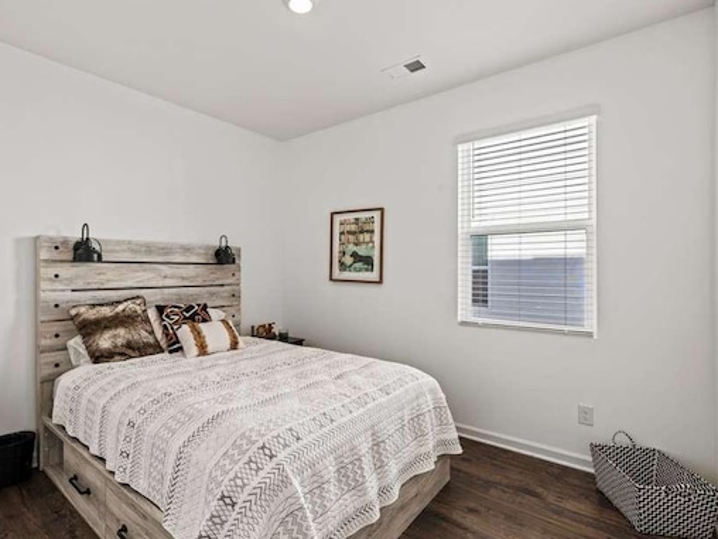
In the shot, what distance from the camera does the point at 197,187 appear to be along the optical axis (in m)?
3.53

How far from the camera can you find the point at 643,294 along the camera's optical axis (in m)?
2.56

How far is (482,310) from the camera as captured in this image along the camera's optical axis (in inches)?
125

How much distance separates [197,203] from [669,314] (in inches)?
137

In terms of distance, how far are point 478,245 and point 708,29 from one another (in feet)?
5.53

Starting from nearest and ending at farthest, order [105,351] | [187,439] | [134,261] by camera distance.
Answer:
[187,439] < [105,351] < [134,261]

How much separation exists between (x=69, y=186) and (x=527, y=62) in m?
3.28

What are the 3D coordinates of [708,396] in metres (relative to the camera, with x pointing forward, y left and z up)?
(2.41, -1.91, -0.70)

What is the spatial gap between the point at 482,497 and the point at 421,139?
2599 millimetres

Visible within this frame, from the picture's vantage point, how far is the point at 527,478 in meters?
2.61

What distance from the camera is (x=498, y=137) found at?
309 centimetres

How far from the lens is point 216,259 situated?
359cm

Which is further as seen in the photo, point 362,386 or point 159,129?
point 159,129

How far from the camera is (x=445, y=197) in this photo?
10.8 ft

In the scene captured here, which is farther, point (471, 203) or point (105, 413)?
point (471, 203)

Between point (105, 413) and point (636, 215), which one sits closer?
point (105, 413)

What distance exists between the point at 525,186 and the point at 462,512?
214cm

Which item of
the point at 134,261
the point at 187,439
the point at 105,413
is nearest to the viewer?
the point at 187,439

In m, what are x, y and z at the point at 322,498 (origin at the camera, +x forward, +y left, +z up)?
(1.48, 0.14, -0.85)

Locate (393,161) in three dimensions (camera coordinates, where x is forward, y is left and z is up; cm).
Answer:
(359, -28, 93)

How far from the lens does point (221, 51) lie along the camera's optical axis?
2595 mm

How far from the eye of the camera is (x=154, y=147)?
126 inches

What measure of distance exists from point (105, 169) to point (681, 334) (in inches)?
153
